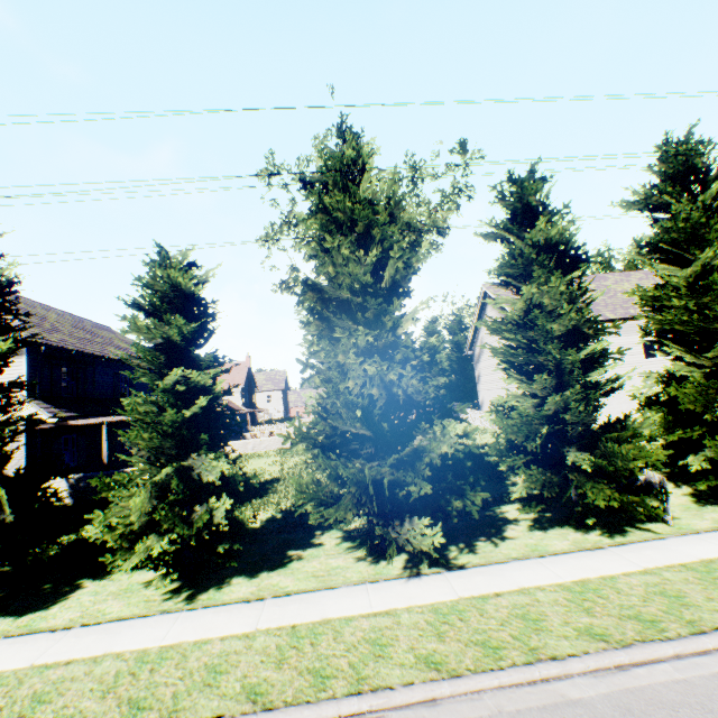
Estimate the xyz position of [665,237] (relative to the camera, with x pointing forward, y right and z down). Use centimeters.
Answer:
(1152, 985, -391)

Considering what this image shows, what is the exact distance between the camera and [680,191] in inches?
470

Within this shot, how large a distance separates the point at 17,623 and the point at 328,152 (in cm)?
1419

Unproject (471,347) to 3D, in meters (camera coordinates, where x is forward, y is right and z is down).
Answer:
(30.94, 9.72, -1.02)

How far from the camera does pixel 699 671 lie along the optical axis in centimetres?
496

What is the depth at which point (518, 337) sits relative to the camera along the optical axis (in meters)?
10.2

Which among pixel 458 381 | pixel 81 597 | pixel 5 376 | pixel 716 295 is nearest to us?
pixel 81 597

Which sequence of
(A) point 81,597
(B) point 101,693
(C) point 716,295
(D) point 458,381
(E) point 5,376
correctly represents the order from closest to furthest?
1. (B) point 101,693
2. (A) point 81,597
3. (C) point 716,295
4. (E) point 5,376
5. (D) point 458,381

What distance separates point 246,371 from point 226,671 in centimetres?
5321

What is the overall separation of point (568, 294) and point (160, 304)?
10.9 metres

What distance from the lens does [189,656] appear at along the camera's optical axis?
6.23 meters

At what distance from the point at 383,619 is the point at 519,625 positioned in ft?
7.83

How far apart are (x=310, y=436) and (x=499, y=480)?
352 inches

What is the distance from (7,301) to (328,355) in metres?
9.43

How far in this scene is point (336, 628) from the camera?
657 centimetres

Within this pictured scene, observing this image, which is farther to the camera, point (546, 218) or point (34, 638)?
point (546, 218)

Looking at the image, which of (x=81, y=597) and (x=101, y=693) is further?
(x=81, y=597)

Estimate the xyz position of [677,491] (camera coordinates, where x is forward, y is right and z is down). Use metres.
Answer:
(11.83, 10.48, 4.38)

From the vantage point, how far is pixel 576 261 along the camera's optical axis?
10555mm

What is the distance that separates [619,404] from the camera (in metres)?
20.9

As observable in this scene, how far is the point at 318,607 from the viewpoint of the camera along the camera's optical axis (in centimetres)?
735

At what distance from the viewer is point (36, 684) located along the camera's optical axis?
5945mm

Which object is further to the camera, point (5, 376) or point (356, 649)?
point (5, 376)
